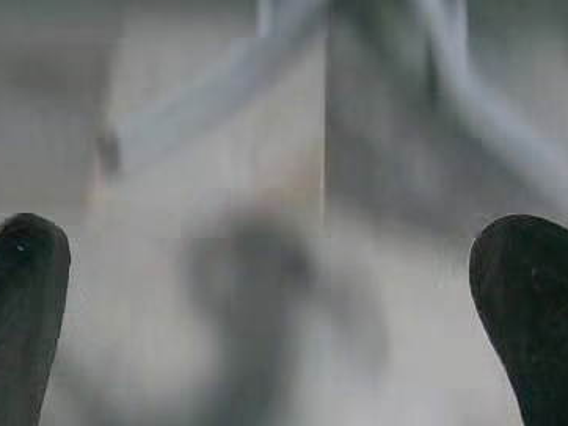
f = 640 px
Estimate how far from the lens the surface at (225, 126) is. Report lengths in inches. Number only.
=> 32.5
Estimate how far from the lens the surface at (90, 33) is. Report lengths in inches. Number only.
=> 34.4
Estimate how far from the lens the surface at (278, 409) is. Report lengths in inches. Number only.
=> 27.2
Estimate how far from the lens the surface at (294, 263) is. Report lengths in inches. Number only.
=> 29.8
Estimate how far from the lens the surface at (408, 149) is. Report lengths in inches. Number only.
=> 32.3
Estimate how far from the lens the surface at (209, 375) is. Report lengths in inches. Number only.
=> 27.7
